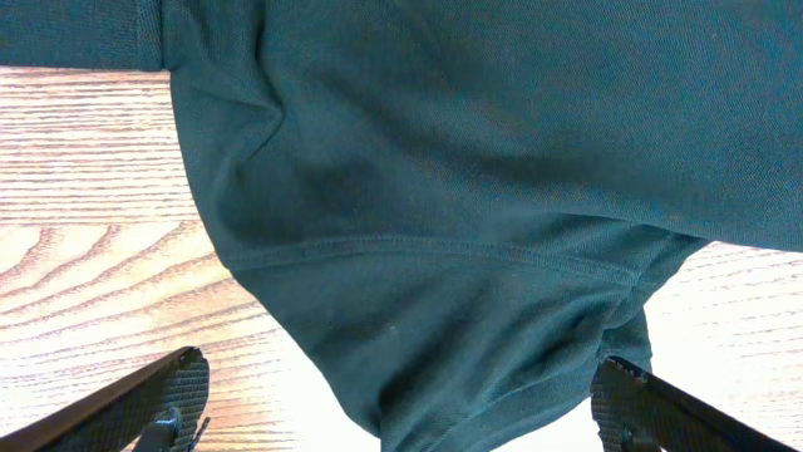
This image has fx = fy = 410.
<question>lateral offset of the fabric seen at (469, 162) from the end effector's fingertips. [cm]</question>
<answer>2.7 centimeters to the right</answer>
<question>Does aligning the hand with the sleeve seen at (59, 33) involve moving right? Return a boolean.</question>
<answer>false</answer>
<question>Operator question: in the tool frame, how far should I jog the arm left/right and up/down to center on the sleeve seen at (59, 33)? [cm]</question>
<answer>11.1 centimeters to the left / 7.1 centimeters up</answer>
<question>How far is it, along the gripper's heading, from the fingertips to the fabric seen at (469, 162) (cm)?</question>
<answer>roughly 8.8 centimeters</answer>
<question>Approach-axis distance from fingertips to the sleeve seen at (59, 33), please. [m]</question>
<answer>roughly 0.074 meters</answer>
